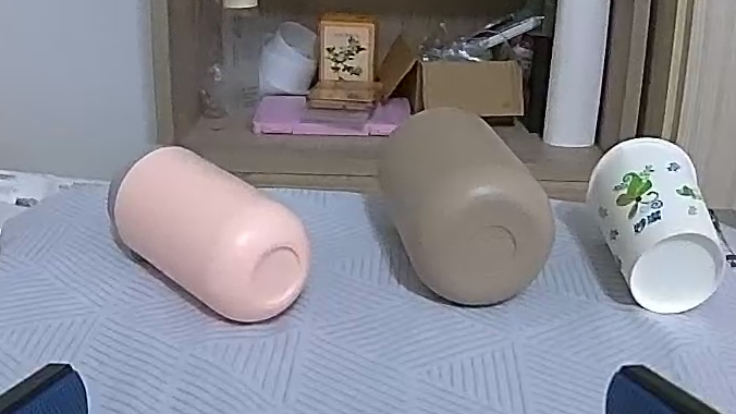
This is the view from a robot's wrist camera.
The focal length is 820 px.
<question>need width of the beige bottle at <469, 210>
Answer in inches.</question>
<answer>around 2.8 in</answer>
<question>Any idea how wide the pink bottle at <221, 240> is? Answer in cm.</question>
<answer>around 5.8 cm</answer>
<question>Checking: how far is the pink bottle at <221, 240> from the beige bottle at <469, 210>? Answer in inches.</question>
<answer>around 4.5 in</answer>
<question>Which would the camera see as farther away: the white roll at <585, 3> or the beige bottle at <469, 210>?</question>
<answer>the white roll</answer>
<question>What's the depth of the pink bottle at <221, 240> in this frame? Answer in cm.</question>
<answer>around 36.3 cm</answer>
